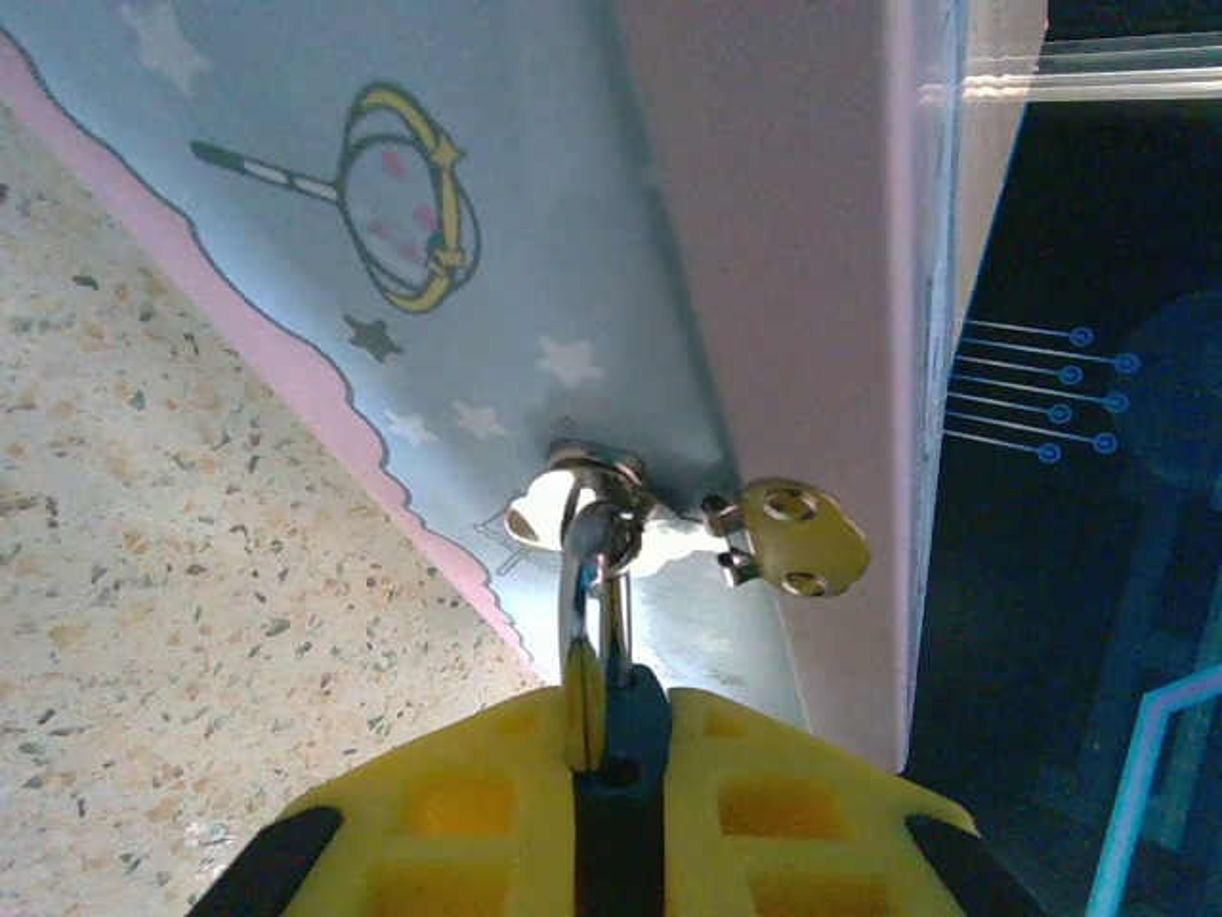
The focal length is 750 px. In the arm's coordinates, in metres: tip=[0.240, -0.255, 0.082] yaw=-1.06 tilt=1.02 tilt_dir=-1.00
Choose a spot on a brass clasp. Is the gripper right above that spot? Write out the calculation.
Brass clasp: pixel (793, 537)
Spot straight below the gripper: (272, 566)
Offset right in the image ≈ 0.007 m
Offset up in the image ≈ 0.029 m
Image right, in the arm's axes = (cos(yaw), sin(yaw)) = (cos(-1.06), sin(-1.06)) = (0.489, -0.872)
Image up, in the arm's axes = (-sin(yaw), cos(yaw)) = (0.872, 0.489)
Move = offset right * image right + offset up * image up = 0.007 * (0.489, -0.872) + 0.029 * (0.872, 0.489) = (0.029, 0.008) m
New position = tip + move = (0.240, -0.255) + (0.029, 0.008) = (0.269, -0.247) m
Length of the move = sqrt(0.029^2 + 0.008^2) = 0.030 m
Lined up (within 0.02 m)? 0.030 >= 0.02, so no
